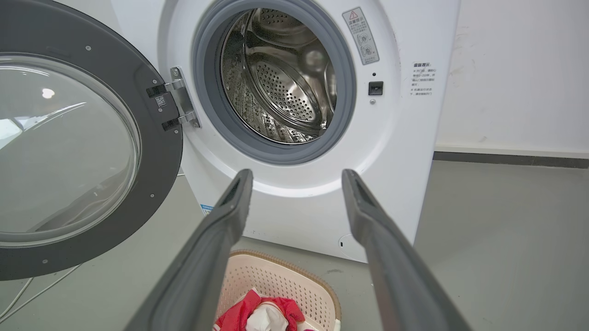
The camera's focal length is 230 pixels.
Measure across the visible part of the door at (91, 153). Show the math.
True size: about 45.0 cm
Edges: (91, 17), (91, 259)
Apparent size = 259 - 17 = 242 px
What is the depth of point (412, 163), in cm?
40.4
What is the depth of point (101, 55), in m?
0.379
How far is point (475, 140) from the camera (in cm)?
87.4
